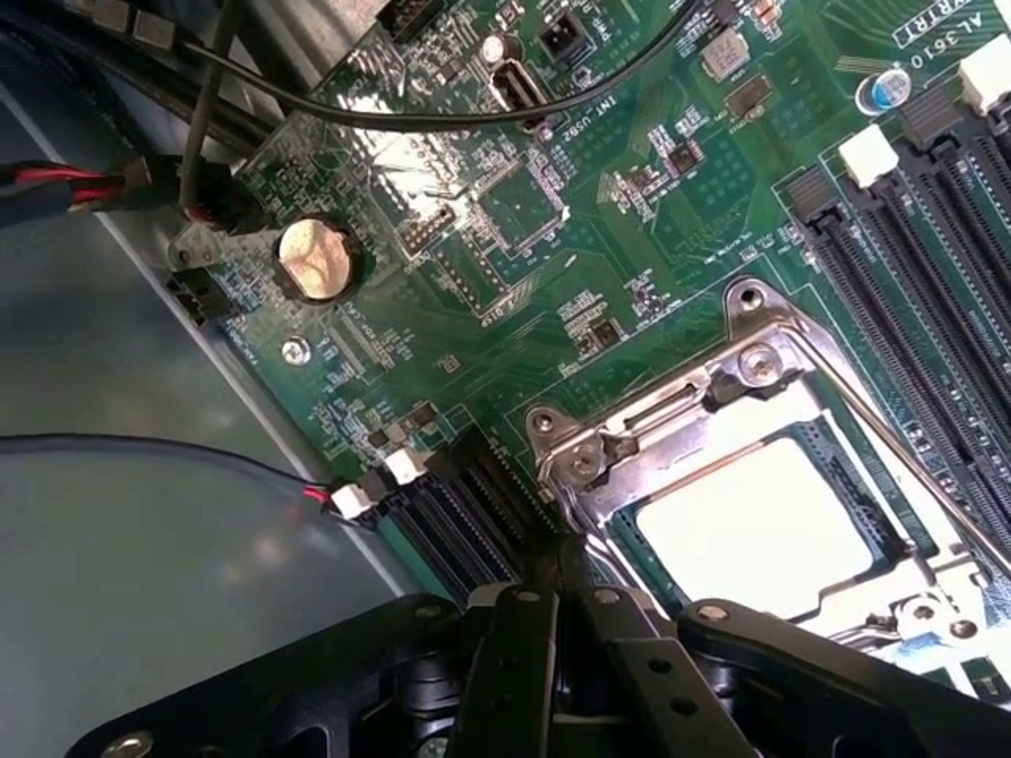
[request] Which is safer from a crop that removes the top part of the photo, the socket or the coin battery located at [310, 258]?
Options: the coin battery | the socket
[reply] the socket
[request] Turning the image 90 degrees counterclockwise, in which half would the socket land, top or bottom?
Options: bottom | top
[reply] top
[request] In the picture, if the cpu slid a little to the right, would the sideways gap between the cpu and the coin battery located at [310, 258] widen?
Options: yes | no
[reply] yes
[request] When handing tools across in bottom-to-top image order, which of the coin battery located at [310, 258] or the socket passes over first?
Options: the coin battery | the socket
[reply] the socket
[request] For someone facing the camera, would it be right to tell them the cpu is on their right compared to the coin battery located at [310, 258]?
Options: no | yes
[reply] no
